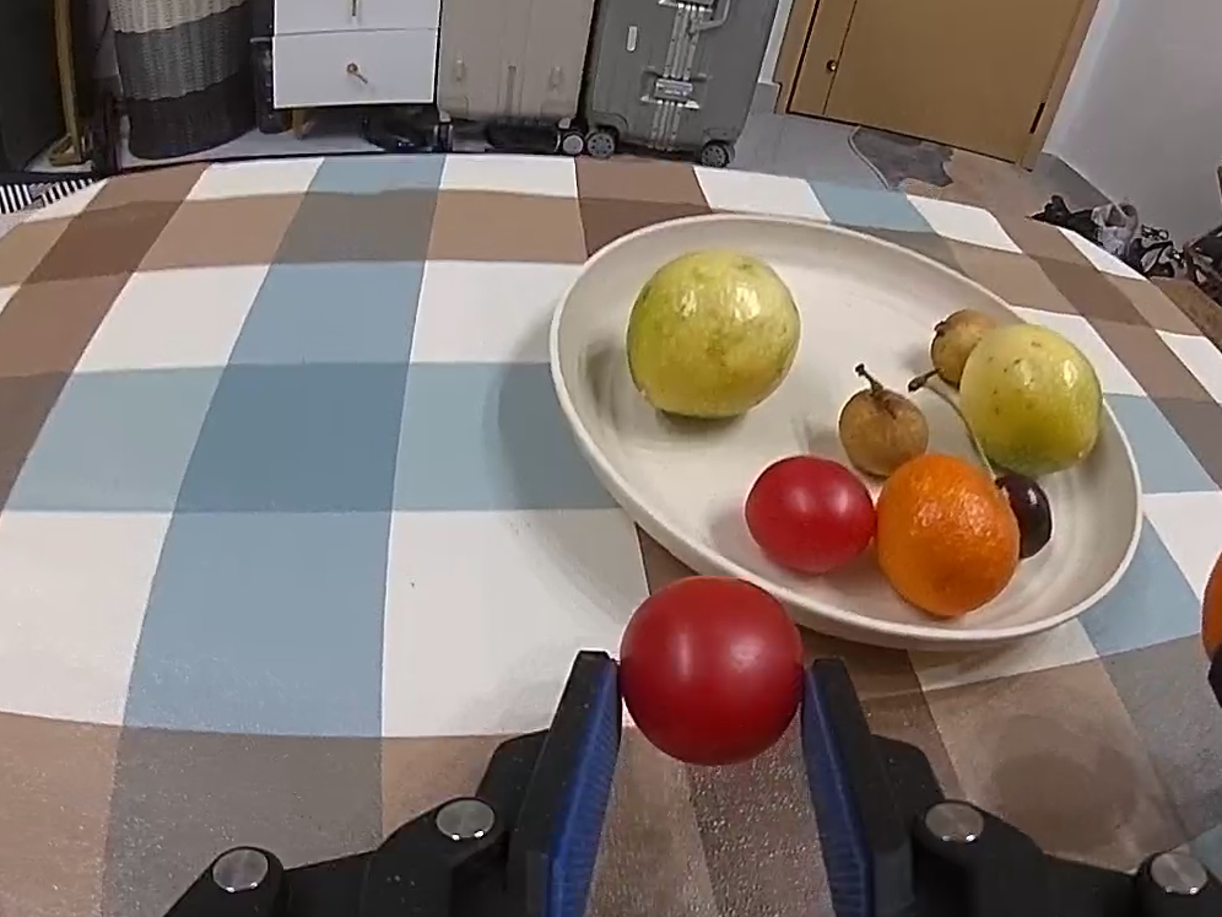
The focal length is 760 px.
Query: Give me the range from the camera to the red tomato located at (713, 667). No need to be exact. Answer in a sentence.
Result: The distance from the camera to the red tomato located at (713, 667) is 11 centimeters.
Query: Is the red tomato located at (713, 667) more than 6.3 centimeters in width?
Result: No.
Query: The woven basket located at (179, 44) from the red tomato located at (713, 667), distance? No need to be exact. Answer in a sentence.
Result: In the real scene, the woven basket located at (179, 44) and the red tomato located at (713, 667) are separated by 165 centimeters, point to point.
